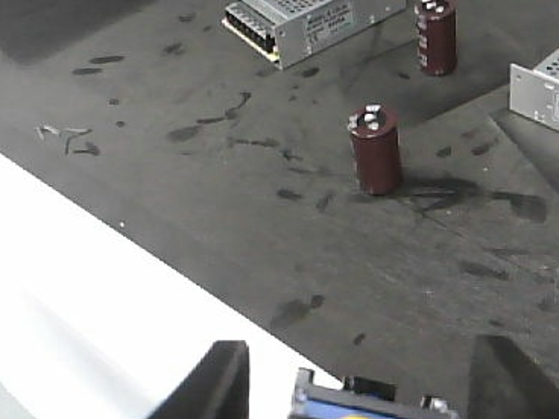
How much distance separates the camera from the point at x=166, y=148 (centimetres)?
55.2 cm

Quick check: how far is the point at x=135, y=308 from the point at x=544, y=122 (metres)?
0.285 m

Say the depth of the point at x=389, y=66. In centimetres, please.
57.4 cm

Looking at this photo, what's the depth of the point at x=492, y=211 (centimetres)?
44.3 cm

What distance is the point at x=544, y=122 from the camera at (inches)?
19.1 in

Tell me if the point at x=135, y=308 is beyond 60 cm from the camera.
No

